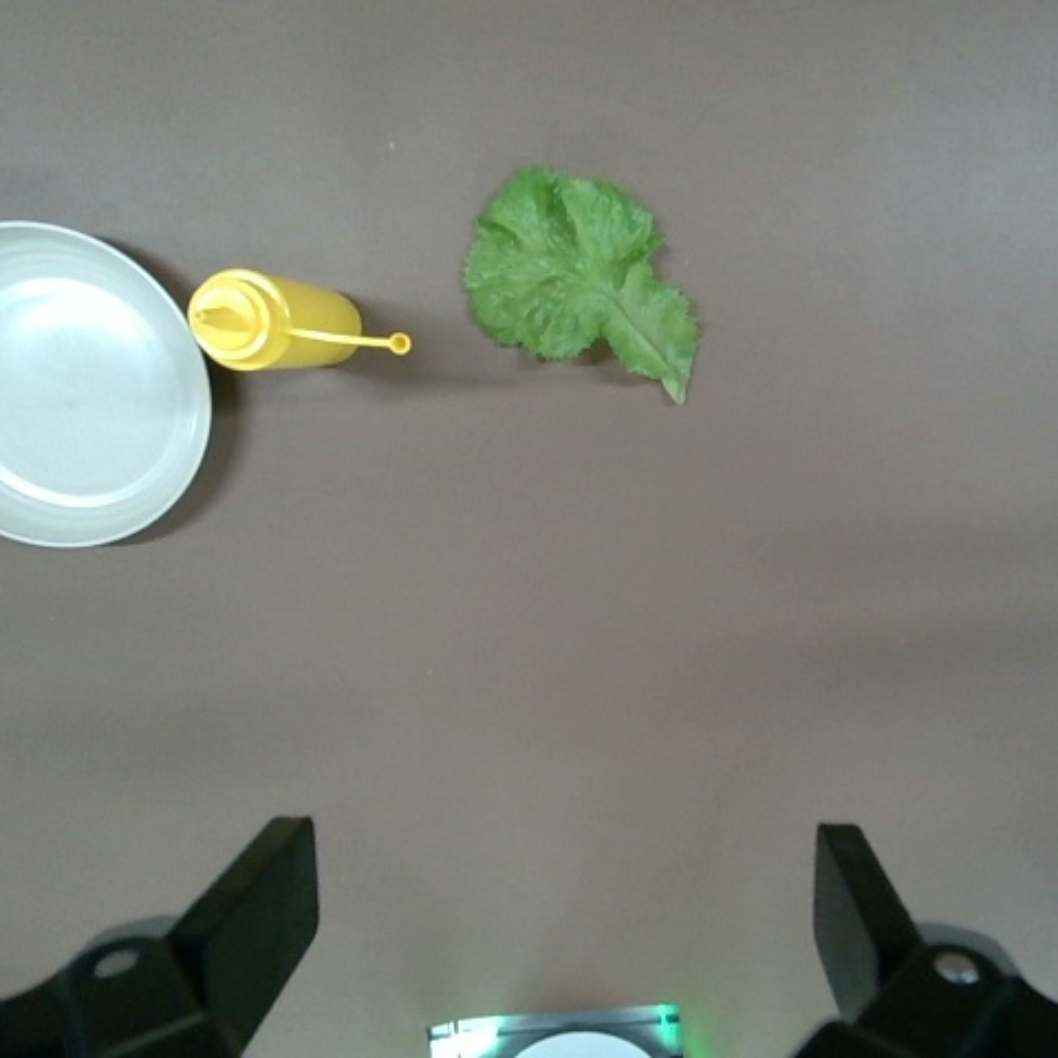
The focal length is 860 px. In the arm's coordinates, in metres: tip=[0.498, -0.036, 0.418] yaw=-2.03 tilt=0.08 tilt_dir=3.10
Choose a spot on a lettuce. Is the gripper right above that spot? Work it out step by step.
Lettuce: pixel (563, 281)
Going straight down, the gripper lands at: (585, 503)
Gap right in the image ≈ -0.011 m
Gap up in the image ≈ 0.143 m
Image right, in the arm's axes = (cos(yaw), sin(yaw)) = (cos(-2.03), sin(-2.03)) = (-0.443, -0.896)
Image up, in the arm's axes = (-sin(yaw), cos(yaw)) = (0.896, -0.443)
Move = gap right × image right + gap up × image up = -0.011 × (-0.443, -0.896) + 0.143 × (0.896, -0.443) = (0.133, -0.053) m
Target = tip + move = (0.498, -0.036) + (0.133, -0.053) = (0.631, -0.089) m
Distance to move = √(0.133² + (-0.053)²) = 0.143 m
Lined up (within 0.02 m)? 0.143 ≥ 0.02, so no
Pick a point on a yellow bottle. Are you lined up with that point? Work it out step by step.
Yellow bottle: pixel (254, 320)
Going straight down, the gripper lands at: (585, 503)
Gap right in the image ≈ -0.152 m
Gap up in the image ≈ 0.112 m
Image right, in the arm's axes = (cos(yaw), sin(yaw)) = (cos(-2.03), sin(-2.03)) = (-0.443, -0.896)
Image up, in the arm's axes = (-sin(yaw), cos(yaw)) = (0.896, -0.443)
Move = gap right × image right + gap up × image up = -0.152 × (-0.443, -0.896) + 0.112 × (0.896, -0.443) = (0.168, 0.087) m
Target = tip + move = (0.498, -0.036) + (0.168, 0.087) = (0.666, 0.051) m
Distance to move = √(0.168² + 0.087²) = 0.189 m
Lined up (within 0.02 m)? 0.189 ≥ 0.02, so no
